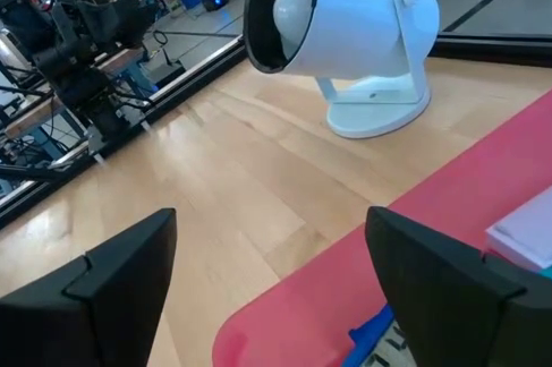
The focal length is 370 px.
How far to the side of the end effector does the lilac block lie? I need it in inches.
6.0 in to the right

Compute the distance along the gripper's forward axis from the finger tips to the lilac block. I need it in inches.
2.8 in

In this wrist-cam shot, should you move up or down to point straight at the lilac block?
Down

